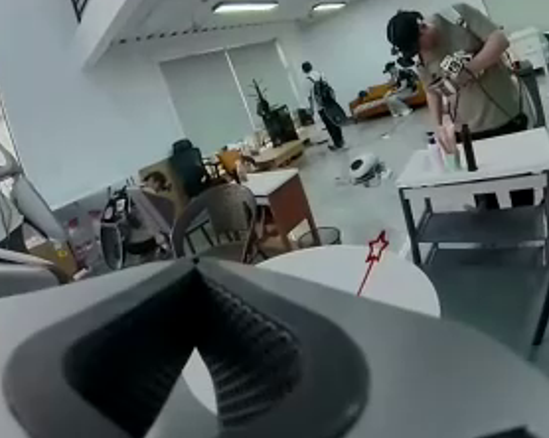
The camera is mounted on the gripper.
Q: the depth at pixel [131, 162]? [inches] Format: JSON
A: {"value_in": 159.0}
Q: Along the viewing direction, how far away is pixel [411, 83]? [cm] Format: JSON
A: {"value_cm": 573.5}
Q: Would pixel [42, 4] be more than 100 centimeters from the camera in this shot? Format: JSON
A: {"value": true}
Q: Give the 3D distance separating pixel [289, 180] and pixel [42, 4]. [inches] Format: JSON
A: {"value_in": 164.6}
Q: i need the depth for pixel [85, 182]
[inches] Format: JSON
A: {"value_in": 142.1}
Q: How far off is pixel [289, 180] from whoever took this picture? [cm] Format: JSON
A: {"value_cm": 227.5}
